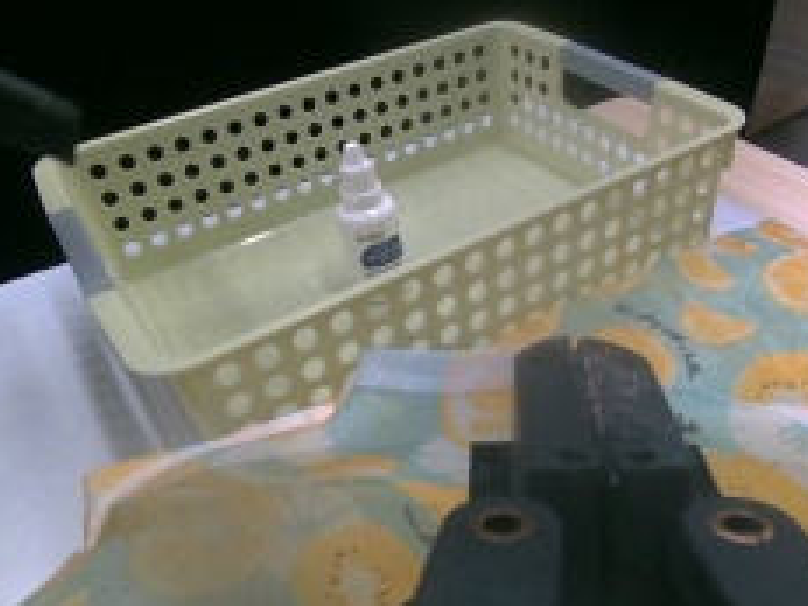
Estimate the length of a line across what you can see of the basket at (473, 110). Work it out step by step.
Real size ≈ 29.6 cm
Opposite edges: (91, 306), (738, 112)
Size in pixels = √((738 − 91)² + (306 − 112)²) = 675 px
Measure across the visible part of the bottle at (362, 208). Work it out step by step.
Real size ≈ 2.9 cm
Opposite edges: (335, 214), (394, 202)
Size in pixels = √((394 − 335)² + (214 − 202)²) = 60 px
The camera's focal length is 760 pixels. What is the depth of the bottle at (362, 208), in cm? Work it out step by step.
Depth = focal length × real size ÷ size in pixels = 760 × 2.9 ÷ 60 = 36.7 cm
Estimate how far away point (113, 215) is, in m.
0.405
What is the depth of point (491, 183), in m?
0.495
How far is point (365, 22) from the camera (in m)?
0.993
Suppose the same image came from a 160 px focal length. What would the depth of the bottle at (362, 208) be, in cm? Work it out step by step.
Depth = focal length × real size ÷ size in pixels = 160 × 2.9 ÷ 60 = 7.7 cm
